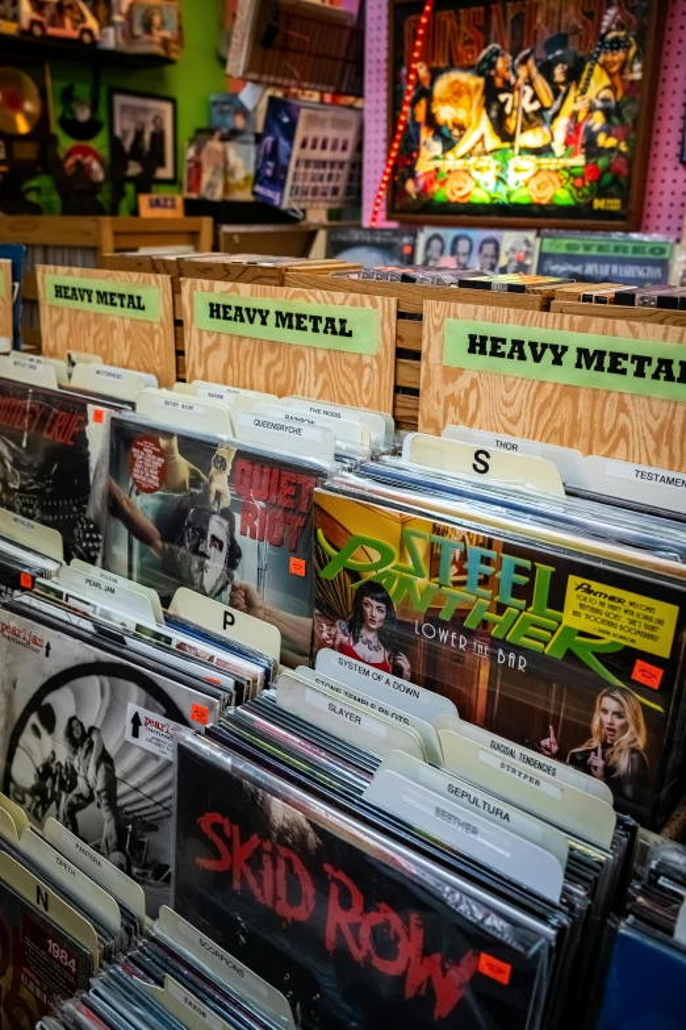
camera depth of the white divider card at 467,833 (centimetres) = 94.3
